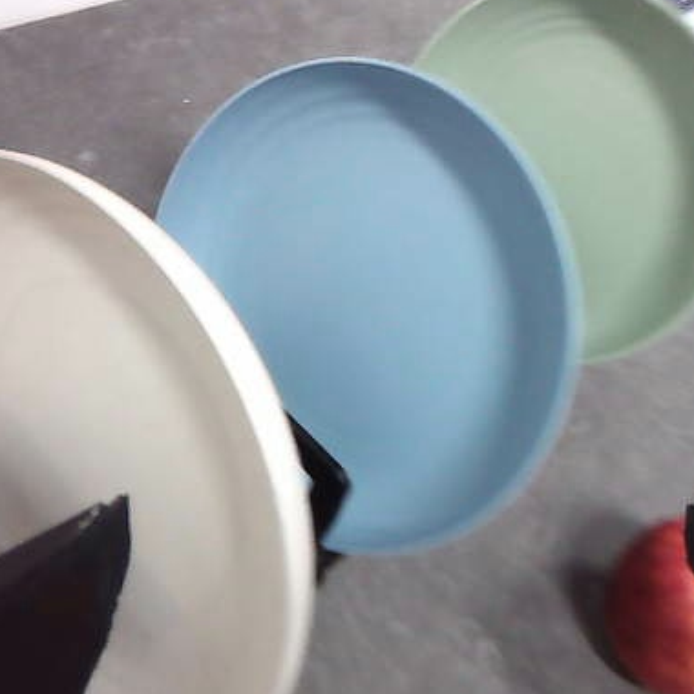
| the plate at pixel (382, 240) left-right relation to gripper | Left. |
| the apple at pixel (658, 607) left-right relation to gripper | Right. |
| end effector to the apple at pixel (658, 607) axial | 17.4 cm. |
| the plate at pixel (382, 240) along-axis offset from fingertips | 23.1 cm. |
